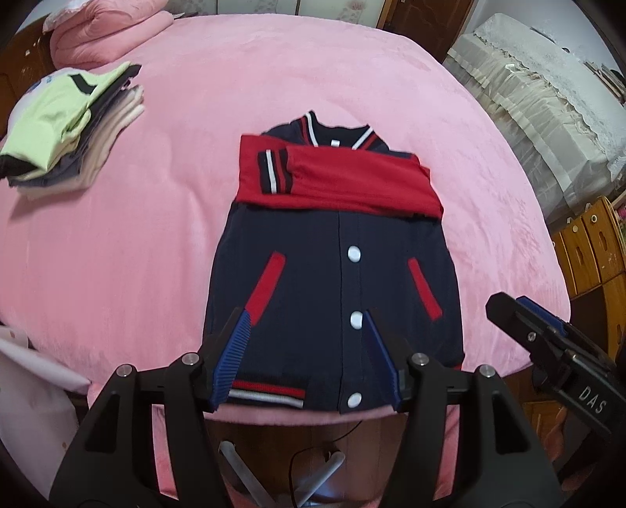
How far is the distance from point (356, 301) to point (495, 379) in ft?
0.718

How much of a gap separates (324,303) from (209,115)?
0.429 m

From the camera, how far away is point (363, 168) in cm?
36.6

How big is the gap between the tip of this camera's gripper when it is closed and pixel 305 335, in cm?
13.6

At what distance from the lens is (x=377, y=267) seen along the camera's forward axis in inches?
12.02

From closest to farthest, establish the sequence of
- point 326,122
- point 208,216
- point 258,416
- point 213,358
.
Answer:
1. point 213,358
2. point 258,416
3. point 208,216
4. point 326,122

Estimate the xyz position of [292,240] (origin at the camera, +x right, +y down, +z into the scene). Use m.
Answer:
(-0.021, -0.014, 0.306)

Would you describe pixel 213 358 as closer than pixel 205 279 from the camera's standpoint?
Yes

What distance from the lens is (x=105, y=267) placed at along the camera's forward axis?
258 mm

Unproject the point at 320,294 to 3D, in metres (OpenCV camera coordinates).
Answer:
(0.013, 0.049, 0.279)

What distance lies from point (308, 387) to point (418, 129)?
22.96 inches

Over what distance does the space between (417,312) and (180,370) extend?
0.944 feet

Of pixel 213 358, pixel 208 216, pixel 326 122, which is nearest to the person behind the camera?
pixel 213 358

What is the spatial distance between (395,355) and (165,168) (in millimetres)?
421

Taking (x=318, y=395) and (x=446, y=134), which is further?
(x=446, y=134)

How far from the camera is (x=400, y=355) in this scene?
8.3 centimetres

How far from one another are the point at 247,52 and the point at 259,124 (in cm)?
48.0

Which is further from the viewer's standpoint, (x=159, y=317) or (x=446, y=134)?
(x=446, y=134)

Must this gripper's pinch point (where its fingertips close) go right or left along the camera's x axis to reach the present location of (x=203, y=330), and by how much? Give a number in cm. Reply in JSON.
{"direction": "left", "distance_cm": 12.0}

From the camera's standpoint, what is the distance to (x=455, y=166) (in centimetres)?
45.4

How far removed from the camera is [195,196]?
323mm

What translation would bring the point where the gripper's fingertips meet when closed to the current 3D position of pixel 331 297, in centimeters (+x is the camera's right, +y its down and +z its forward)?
(2.7, 1.9, 14.8)

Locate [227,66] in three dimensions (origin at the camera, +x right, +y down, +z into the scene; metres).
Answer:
(-0.236, -0.540, 0.518)

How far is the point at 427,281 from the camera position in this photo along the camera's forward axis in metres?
0.306

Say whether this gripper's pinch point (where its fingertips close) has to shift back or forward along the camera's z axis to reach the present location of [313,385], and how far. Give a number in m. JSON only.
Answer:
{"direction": "forward", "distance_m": 0.097}

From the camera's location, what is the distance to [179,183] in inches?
13.00

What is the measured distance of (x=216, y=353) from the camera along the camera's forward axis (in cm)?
8.4
